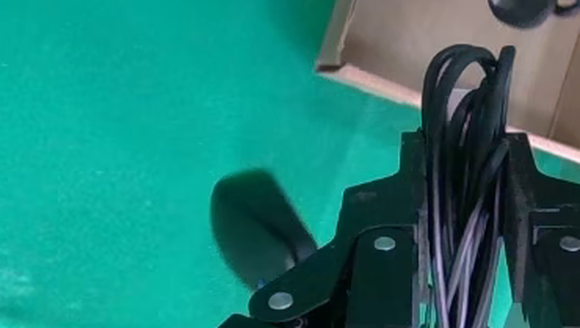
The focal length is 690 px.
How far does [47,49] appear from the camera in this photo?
387mm

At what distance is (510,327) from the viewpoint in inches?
18.24

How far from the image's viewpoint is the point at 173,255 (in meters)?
0.417

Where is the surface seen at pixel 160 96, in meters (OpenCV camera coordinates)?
(-0.069, -0.038, 0.402)

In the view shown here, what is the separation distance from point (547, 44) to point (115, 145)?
0.277 m

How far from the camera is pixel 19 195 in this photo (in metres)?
0.396

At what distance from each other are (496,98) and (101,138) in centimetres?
29.6

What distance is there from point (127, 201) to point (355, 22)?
0.165m

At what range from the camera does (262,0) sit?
15.91 inches

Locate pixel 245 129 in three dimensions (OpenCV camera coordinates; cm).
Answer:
(-2.4, -2.0, 41.4)

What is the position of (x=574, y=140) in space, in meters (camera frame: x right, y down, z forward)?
(0.188, -0.016, 0.428)

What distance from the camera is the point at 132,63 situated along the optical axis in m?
0.396

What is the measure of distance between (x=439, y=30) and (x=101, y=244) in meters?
0.235

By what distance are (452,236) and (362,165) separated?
0.290 meters

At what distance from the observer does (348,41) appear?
0.411 m

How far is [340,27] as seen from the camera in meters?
0.390

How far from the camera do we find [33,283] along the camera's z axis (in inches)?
15.93

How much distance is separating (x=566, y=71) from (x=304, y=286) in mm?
394
